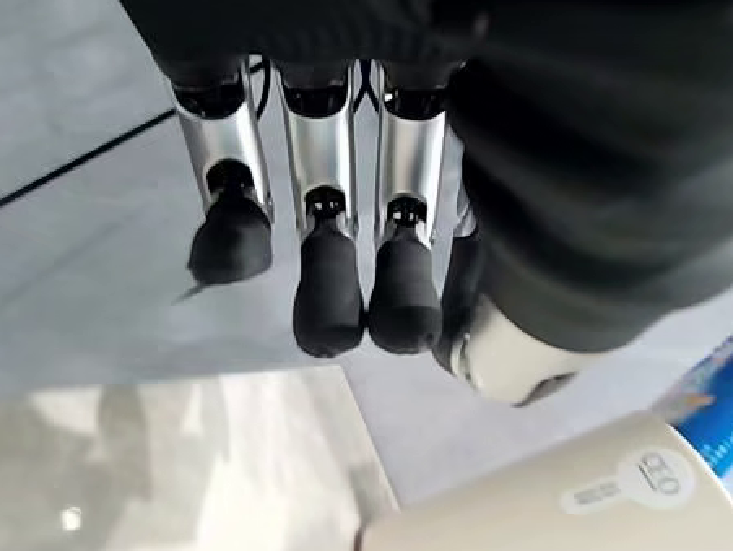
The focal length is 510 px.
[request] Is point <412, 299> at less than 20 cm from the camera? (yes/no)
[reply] yes
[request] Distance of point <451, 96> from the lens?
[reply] 7.2 cm
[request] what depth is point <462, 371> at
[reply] 13.0 cm
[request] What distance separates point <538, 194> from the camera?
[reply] 6.6 cm
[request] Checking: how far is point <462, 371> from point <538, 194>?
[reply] 7.4 cm
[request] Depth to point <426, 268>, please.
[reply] 13.3 cm
